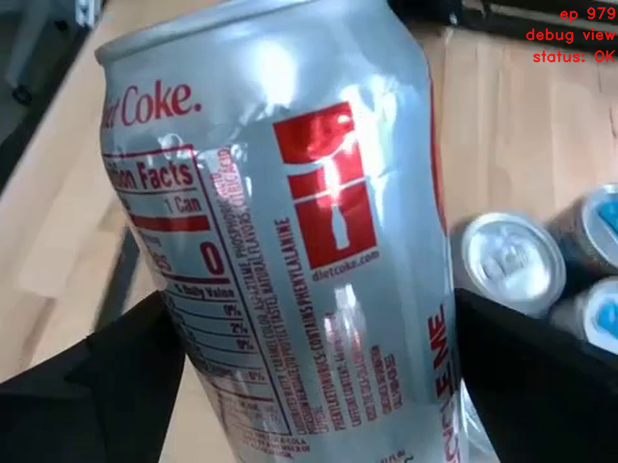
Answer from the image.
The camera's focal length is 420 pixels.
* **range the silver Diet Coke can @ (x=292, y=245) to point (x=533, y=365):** 1.9 inches
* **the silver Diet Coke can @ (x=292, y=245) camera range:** 2.6 inches
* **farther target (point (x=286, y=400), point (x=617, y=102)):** point (x=617, y=102)
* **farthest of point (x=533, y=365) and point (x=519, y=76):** point (x=519, y=76)
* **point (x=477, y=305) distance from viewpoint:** 3.7 inches
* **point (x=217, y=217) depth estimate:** 2.5 inches
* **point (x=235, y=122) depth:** 2.3 inches
